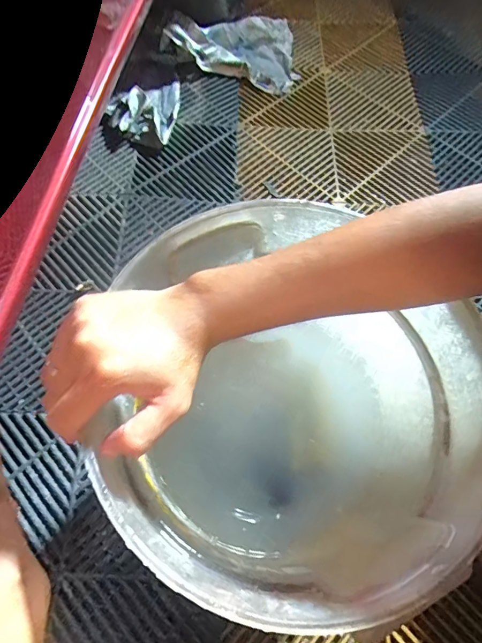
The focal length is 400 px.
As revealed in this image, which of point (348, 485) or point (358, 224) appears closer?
point (358, 224)

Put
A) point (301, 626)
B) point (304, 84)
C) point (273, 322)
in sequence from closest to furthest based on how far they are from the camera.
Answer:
point (301, 626)
point (273, 322)
point (304, 84)

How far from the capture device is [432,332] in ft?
1.207

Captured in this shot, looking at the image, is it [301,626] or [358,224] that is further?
[358,224]

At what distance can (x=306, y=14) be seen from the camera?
94.5cm

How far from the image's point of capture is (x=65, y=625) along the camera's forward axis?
1.506 ft

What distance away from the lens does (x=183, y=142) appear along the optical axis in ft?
2.535

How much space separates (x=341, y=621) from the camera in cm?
22.5

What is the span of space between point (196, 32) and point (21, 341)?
0.659 meters

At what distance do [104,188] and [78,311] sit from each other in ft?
1.726

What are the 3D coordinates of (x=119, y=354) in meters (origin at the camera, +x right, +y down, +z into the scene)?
(-0.078, 0.021, 0.253)

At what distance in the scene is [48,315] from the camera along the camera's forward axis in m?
0.631

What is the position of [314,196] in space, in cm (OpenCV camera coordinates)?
(13.8, -23.5, 74.9)

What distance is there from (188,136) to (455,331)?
643 mm

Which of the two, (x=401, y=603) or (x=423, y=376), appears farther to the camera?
(x=423, y=376)

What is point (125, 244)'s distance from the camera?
0.684m

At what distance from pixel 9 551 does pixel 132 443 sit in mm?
118

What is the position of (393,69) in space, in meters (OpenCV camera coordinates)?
(0.312, -0.515, 0.814)

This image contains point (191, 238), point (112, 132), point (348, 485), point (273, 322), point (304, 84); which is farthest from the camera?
point (304, 84)

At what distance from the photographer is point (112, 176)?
732 millimetres

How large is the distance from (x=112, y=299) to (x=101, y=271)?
1.355 ft

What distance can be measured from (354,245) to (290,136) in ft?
2.022

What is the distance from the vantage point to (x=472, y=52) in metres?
0.789
